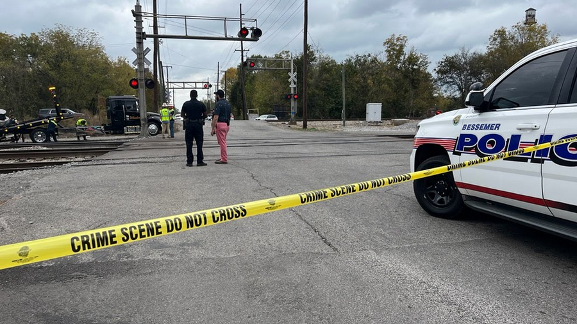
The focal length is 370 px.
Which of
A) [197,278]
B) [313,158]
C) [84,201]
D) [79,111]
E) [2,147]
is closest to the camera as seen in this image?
[197,278]

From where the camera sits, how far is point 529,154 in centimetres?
356

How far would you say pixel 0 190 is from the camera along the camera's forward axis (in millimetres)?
6949

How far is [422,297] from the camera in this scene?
2.98 meters

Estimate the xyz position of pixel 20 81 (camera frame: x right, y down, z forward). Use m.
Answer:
(-27.71, -8.36, 38.06)

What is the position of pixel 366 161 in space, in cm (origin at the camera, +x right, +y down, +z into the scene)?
(225, -2, 1062)

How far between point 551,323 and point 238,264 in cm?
258

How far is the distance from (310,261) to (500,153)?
2301 mm

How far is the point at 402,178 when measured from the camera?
3908 mm

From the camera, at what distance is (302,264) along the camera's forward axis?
361 cm

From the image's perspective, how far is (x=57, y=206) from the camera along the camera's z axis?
5.70m

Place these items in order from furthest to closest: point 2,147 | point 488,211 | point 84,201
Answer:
1. point 2,147
2. point 84,201
3. point 488,211

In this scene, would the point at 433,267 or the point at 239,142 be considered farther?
the point at 239,142

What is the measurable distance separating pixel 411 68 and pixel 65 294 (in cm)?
5725

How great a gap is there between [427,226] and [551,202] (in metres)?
1.53

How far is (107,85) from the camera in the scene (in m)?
42.4

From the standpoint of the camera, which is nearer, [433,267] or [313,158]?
[433,267]

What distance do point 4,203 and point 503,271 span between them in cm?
700

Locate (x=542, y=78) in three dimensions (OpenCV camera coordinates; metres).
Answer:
(2.60, -0.85, 3.77)

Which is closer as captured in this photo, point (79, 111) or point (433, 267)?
point (433, 267)

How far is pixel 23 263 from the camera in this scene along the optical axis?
2.03 meters

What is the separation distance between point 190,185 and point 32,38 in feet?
155

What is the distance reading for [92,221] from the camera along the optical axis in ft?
16.4
